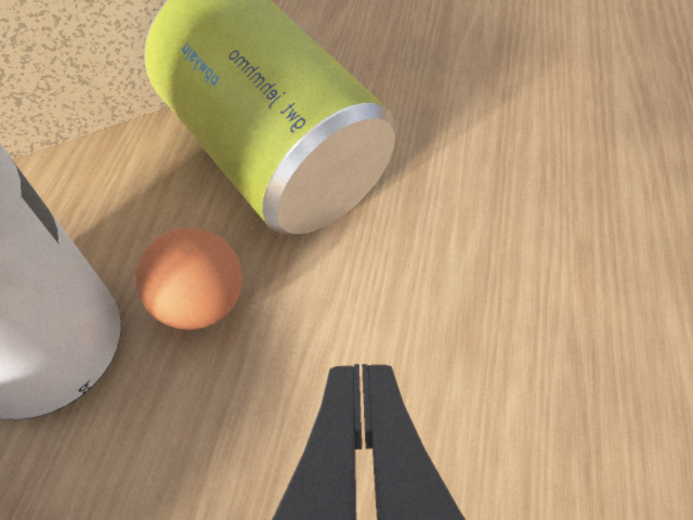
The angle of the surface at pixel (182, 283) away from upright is 56 deg.
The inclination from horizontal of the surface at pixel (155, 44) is 58 deg.
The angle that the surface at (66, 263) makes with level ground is 90 deg.
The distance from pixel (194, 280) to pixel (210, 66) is 91mm.
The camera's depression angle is 60 deg.
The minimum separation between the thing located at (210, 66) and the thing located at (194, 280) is 18mm.
